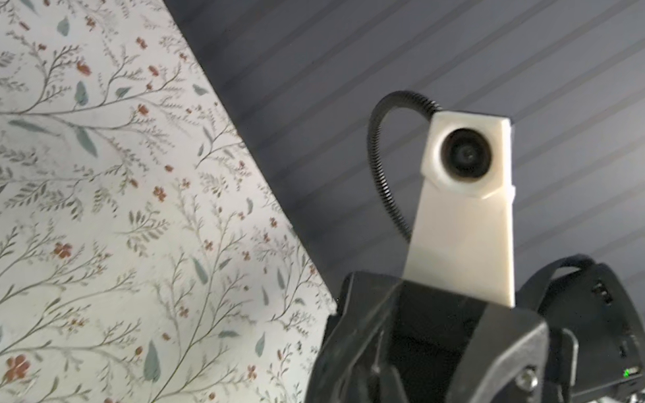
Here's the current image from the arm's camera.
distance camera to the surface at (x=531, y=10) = 57.1 centimetres.
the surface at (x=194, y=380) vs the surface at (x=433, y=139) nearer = The surface at (x=433, y=139).
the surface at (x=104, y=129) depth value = 48.7 centimetres.
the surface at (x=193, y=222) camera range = 54.2 centimetres.
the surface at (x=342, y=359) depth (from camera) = 13.6 centimetres.
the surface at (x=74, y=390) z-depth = 36.8 centimetres.
